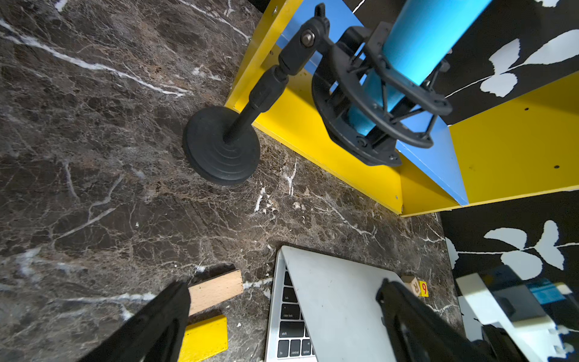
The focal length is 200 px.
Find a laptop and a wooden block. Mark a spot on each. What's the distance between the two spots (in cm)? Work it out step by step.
Laptop: pixel (326, 326), depth ≈ 23.7 cm
Wooden block: pixel (212, 292), depth ≈ 22.0 cm
Gap across the image ≈ 13.6 cm
Depth gap = 23.7 - 22.0 = 1.7 cm
Straight-line distance = √(gap across the image² + depth gap²) = √(13.6² + 1.7²) = 13.7 cm
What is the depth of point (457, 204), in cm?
44.3
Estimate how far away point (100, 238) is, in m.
0.191
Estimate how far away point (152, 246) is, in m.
0.212
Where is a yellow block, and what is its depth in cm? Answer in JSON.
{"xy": [206, 335], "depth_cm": 20.6}
